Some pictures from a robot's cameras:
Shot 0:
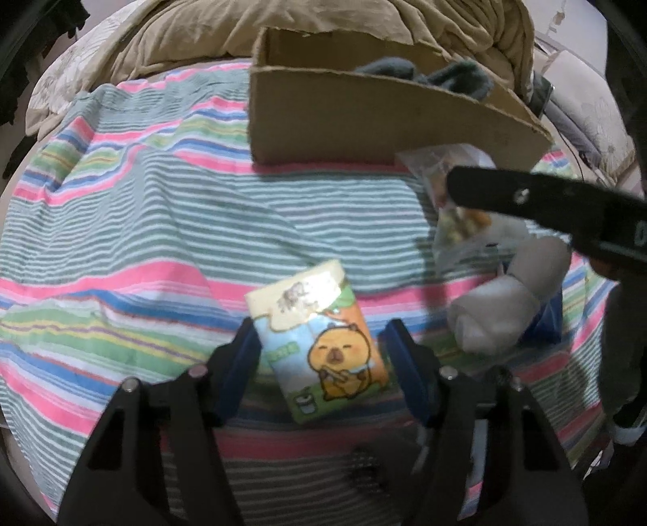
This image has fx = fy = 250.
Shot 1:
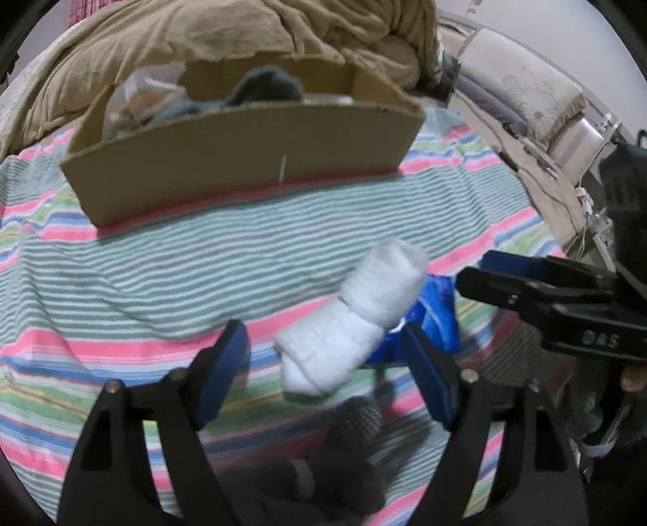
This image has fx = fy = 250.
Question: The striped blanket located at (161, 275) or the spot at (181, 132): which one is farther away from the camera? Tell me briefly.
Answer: The striped blanket located at (161, 275) lies farther out.

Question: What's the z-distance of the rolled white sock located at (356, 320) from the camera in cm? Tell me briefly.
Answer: Roughly 10.4cm.

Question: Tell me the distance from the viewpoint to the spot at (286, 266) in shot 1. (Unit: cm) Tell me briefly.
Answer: Around 13.9cm.

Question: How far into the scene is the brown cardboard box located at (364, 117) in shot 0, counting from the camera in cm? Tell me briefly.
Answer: Close to 11.9cm.

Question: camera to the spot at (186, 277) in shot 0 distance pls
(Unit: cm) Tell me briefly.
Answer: Roughly 9.4cm.

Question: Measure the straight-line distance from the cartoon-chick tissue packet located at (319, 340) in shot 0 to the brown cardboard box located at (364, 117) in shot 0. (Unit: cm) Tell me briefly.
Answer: Roughly 11.6cm in a straight line.

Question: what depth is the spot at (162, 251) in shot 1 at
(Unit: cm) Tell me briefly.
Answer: It's about 12.5cm away.

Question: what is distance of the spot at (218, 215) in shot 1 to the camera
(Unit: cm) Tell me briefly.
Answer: I'd say 14.5cm.

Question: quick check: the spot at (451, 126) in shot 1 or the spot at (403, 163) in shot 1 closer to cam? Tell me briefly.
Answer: It's the spot at (403, 163) in shot 1.

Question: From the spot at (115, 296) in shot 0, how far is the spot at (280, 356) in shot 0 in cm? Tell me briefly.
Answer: Estimated: 7.5cm.

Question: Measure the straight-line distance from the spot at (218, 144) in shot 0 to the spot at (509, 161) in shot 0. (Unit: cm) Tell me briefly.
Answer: It's about 23.3cm.

